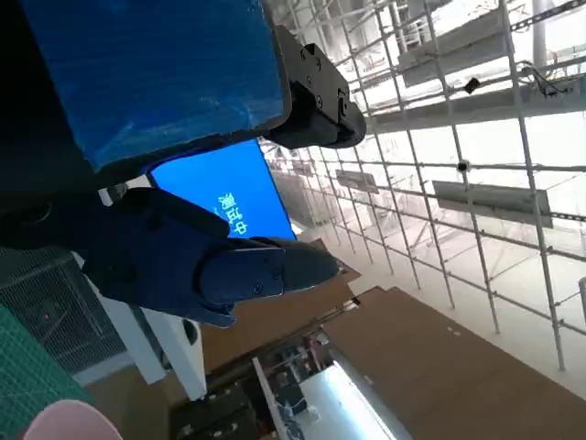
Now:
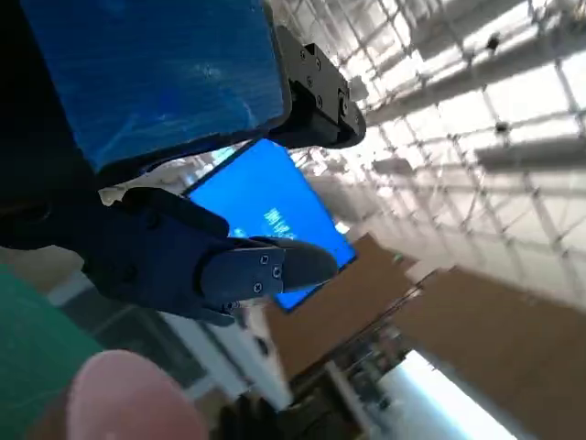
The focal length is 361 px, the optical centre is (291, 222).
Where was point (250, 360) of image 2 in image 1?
[173, 344]
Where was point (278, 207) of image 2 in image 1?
[234, 193]
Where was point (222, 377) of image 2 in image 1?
[141, 357]
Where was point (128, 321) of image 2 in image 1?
[48, 280]
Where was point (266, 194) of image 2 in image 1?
[226, 178]
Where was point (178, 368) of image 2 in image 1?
[94, 339]
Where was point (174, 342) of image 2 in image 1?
[95, 311]
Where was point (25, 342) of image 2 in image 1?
out of view
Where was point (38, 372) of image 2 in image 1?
out of view
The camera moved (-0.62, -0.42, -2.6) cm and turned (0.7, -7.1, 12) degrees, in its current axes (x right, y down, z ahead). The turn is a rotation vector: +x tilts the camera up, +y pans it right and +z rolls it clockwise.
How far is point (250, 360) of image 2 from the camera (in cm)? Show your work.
In image 1: (173, 344)
Lens distortion: small
With the camera's turn undone = (173, 344) rotated by (-0.7, 7.1, -12) degrees = (247, 362)
Parallax in x = 247 − 250 = -3 px, too small to triangulate
Depth ≈ 101.5 cm
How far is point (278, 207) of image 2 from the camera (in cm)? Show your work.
In image 1: (234, 193)
Lens distortion: small
With the camera's turn undone = (234, 193) rotated by (-0.7, 7.1, -12) degrees = (275, 205)
Parallax in x = 275 − 278 = -3 px, too small to triangulate
Depth ≈ 115.1 cm
